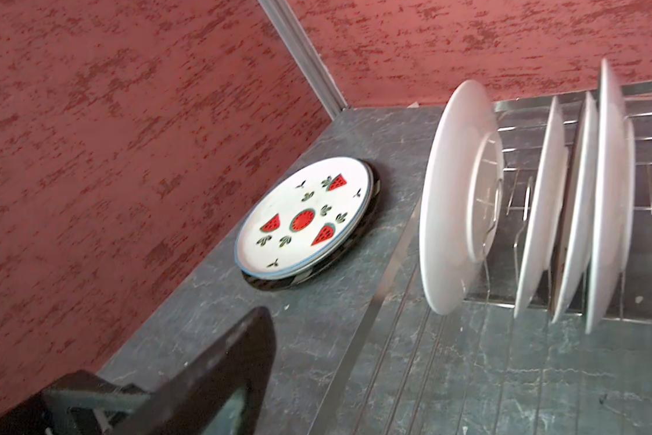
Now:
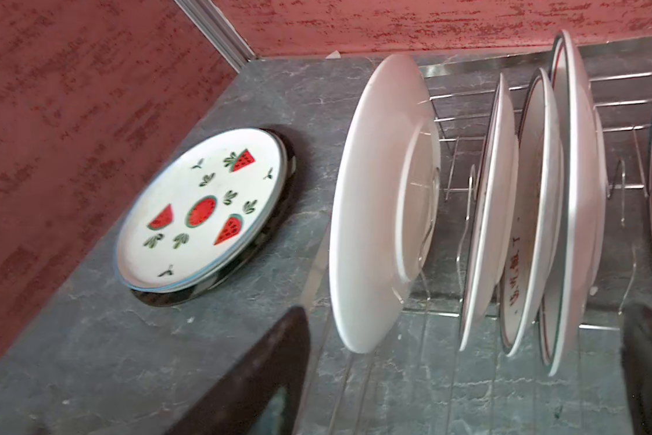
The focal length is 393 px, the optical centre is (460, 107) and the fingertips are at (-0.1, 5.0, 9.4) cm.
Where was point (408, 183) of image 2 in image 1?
[477, 184]
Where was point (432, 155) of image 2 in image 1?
[496, 169]
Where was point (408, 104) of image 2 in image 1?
[478, 120]
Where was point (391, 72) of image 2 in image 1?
[467, 92]
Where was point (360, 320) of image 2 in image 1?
[439, 288]
